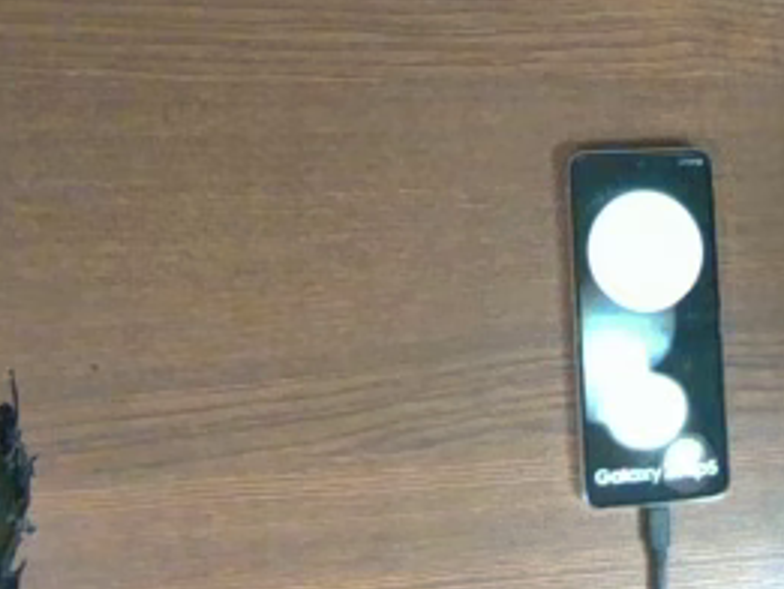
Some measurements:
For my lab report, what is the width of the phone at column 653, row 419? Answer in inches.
Just about 2.8 in.

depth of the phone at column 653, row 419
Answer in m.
0.455 m from the camera.

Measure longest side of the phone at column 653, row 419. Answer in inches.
I'd say 6.4 in.

